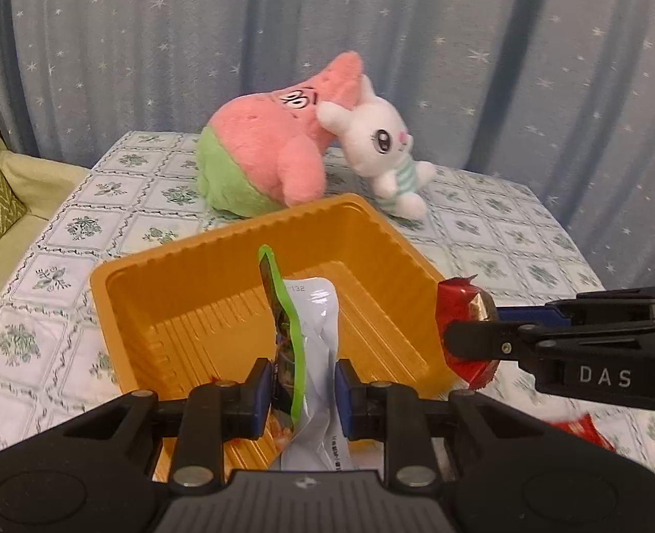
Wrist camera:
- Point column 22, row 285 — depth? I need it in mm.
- Roughly 302 mm.
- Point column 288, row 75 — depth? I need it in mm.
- Roughly 720 mm.
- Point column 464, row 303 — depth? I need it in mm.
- Roughly 192 mm.
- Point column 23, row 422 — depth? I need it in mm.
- Roughly 212 mm.
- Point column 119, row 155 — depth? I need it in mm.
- Roughly 519 mm.
